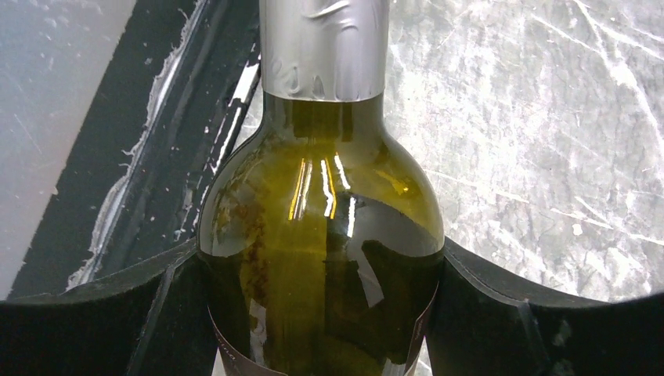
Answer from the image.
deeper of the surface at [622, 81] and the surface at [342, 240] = surface at [622, 81]
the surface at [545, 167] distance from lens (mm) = 243
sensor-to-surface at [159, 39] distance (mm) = 271
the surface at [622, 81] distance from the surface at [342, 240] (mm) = 285
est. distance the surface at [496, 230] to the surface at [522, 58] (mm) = 133
